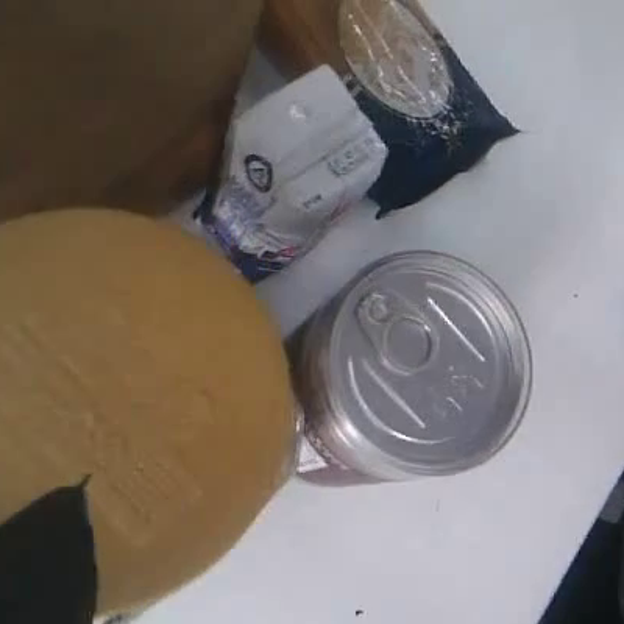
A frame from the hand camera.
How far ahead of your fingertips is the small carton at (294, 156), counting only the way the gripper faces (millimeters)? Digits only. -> 171
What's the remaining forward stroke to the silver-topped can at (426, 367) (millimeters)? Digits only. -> 130
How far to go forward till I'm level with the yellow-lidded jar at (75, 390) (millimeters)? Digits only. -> 58
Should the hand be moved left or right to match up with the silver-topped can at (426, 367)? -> right
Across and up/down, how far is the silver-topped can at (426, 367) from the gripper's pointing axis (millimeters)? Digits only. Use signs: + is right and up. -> (+22, -24)
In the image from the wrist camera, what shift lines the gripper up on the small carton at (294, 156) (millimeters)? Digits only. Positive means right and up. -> (-22, +38)
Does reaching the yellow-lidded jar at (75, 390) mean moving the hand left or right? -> left
